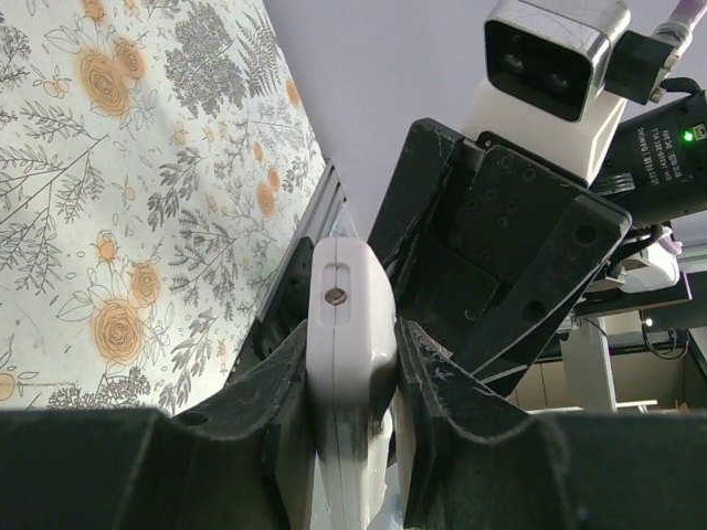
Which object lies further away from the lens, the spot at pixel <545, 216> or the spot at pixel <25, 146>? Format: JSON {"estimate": "spot at pixel <25, 146>"}
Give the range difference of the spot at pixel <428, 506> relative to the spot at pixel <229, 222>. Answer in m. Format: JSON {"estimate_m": -0.376}
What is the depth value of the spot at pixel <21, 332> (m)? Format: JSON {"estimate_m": 0.247}
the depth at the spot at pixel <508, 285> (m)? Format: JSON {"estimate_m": 0.202}
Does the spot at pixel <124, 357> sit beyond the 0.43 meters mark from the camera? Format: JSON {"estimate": false}
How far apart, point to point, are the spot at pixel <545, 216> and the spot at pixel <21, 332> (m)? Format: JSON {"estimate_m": 0.260}
